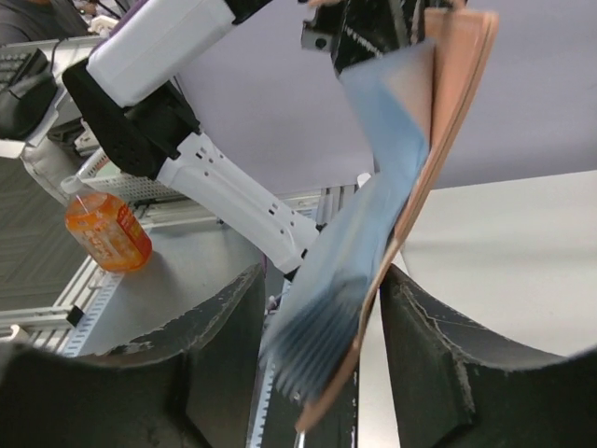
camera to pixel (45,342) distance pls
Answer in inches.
28 in
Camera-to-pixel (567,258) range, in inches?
22 in
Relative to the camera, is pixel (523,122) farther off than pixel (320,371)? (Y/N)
Y
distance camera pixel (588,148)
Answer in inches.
27 in
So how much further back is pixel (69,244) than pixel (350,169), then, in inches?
64 in
